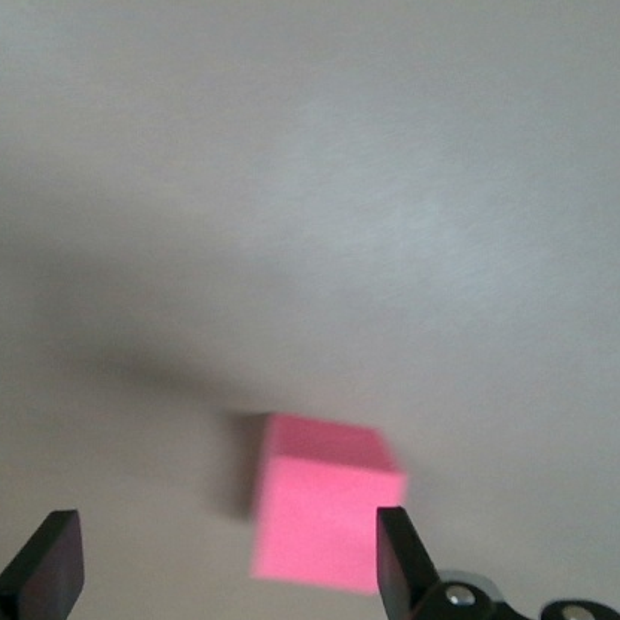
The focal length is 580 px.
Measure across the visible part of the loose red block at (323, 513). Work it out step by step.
Actual span: about 7.9 cm
Edges: (313, 585), (337, 422)
Span in the image = sqrt((337 - 313)^2 + (585 - 422)^2) = 165 px
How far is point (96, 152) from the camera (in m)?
0.286
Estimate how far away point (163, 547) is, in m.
0.316
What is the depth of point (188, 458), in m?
0.309
